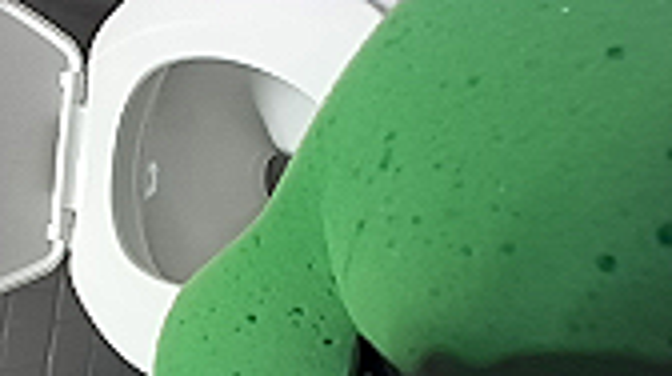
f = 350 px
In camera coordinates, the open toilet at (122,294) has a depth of 376 millimeters.
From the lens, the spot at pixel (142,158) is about 447 millimeters away.
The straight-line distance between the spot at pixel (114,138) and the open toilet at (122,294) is 180 millimeters.
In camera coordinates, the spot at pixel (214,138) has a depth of 520 millimeters.
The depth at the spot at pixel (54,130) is 435 millimeters.
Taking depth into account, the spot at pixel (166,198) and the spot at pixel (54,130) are 155 millimeters apart.
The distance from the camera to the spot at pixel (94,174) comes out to 423 millimeters.
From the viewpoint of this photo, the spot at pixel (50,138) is 433 millimeters away.
